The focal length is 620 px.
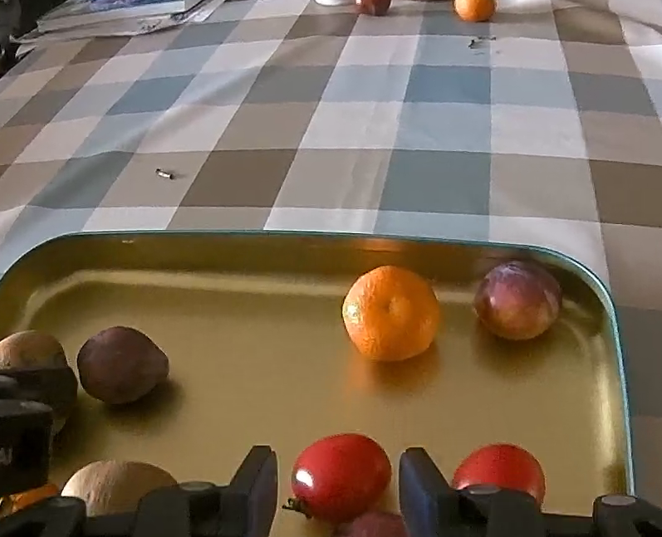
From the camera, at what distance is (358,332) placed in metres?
0.26

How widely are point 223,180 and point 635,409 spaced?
0.927 ft

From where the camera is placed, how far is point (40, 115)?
0.53 meters

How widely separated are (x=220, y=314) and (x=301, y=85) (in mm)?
245

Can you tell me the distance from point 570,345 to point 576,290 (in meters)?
0.03

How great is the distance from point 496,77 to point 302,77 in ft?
0.51

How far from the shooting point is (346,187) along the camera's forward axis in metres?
0.38

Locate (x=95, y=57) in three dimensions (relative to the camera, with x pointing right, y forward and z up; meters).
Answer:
(-0.254, 0.613, 0.232)

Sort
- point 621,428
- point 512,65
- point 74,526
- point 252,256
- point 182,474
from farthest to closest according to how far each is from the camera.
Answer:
point 512,65 > point 252,256 > point 182,474 > point 621,428 > point 74,526

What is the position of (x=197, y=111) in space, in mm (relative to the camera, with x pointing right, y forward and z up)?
(-106, 476, 126)

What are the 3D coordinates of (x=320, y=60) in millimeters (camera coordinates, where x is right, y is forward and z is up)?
(-10, 515, 180)

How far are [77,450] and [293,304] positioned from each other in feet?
0.41

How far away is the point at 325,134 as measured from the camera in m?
0.42

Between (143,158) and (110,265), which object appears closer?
(110,265)

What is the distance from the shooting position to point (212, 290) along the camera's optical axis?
1.046 ft

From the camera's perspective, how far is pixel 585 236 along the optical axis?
0.32 meters

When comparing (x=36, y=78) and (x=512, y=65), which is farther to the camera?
(x=36, y=78)

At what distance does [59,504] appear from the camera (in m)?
0.08

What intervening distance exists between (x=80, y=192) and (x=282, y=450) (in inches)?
10.40

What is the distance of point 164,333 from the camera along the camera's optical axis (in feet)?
0.99

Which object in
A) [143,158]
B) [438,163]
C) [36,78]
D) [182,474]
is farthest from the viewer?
[36,78]

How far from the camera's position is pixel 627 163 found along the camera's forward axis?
0.36 meters

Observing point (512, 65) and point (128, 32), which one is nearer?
point (512, 65)
